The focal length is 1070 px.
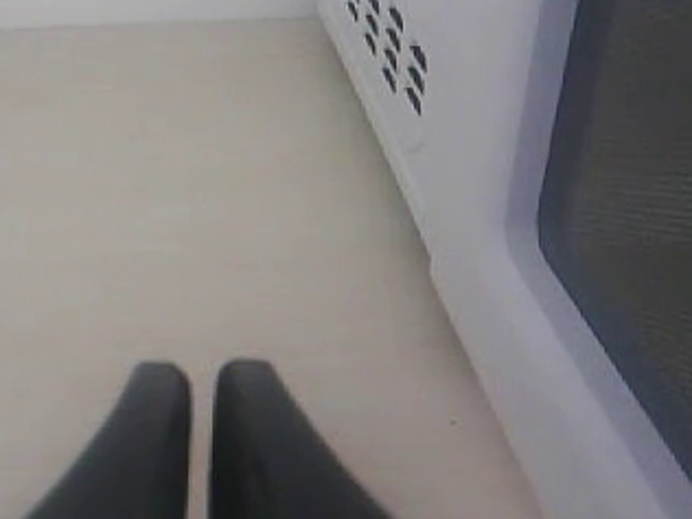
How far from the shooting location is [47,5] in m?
0.64

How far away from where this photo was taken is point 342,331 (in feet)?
1.43

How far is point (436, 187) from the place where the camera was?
44.2 cm

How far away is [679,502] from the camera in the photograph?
0.956 feet

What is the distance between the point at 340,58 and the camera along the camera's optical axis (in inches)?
25.30

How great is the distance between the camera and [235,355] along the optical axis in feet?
1.38

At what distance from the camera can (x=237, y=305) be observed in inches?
17.50

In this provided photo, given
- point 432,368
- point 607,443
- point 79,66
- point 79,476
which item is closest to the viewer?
point 79,476

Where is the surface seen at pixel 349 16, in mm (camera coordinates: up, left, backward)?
(131, -2, -577)

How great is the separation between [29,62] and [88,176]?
0.14 metres

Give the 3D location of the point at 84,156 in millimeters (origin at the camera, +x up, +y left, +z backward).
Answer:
(52, 132, -534)

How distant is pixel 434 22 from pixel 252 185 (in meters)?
0.13

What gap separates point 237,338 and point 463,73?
0.441 feet

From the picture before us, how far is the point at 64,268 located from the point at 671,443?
26.4 cm

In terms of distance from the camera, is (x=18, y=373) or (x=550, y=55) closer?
(x=550, y=55)

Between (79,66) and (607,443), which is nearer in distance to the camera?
(607,443)

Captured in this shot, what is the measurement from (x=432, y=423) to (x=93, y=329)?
138 mm

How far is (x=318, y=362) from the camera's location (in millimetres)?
419

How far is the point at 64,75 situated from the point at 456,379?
317mm

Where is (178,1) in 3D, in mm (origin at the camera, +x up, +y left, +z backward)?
(161, 104, -656)

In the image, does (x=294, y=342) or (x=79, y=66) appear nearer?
(x=294, y=342)

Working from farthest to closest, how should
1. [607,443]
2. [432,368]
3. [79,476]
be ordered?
[432,368]
[607,443]
[79,476]

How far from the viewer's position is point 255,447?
0.10 m
